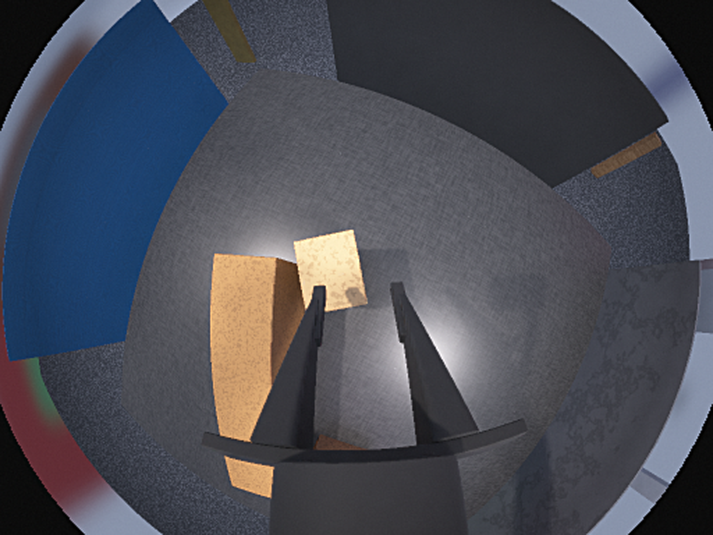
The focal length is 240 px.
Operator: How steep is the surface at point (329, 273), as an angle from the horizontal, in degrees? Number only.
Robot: 0
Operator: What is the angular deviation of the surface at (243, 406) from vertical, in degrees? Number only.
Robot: 90
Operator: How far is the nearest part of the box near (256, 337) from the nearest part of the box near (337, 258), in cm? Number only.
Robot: 1.5
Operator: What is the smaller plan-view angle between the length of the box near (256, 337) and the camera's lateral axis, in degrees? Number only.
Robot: 86
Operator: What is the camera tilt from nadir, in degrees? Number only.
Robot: 4
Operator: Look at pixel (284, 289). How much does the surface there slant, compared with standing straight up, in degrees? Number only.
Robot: 0
